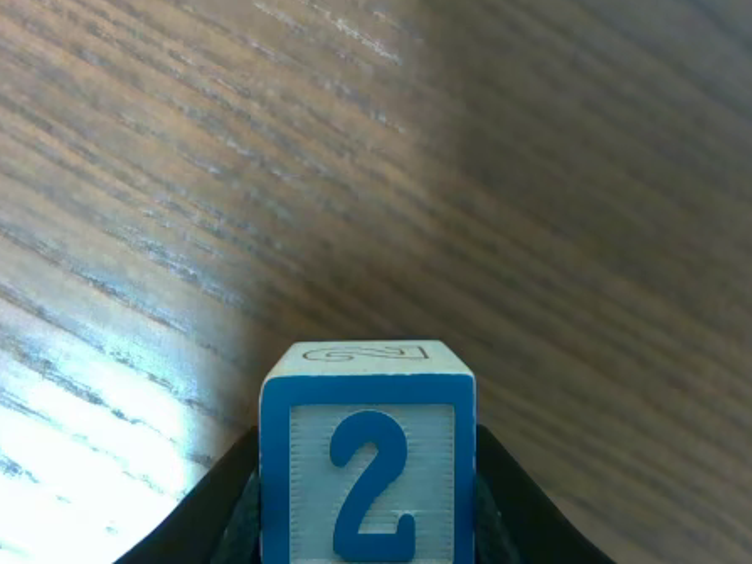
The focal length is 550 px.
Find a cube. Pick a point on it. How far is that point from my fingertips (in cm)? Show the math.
Where the fingertips would meet: pixel (357, 455), depth ≈ 9.5 cm
Cube: pixel (367, 401), depth ≈ 7.6 cm
Forward = object depth − fingertip depth = 7.6 − 9.5 = -1.9 cm
Right of the fingertips ≈ 0.2 cm
Down from the fingertips ≈ -1.4 cm
Distance = √(forward² + right² + down²) = √((-1.9)² + 0.2² + (-1.4)²) = 2.4 cm
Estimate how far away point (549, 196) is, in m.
0.11
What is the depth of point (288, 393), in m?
0.08
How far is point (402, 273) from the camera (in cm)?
10.9
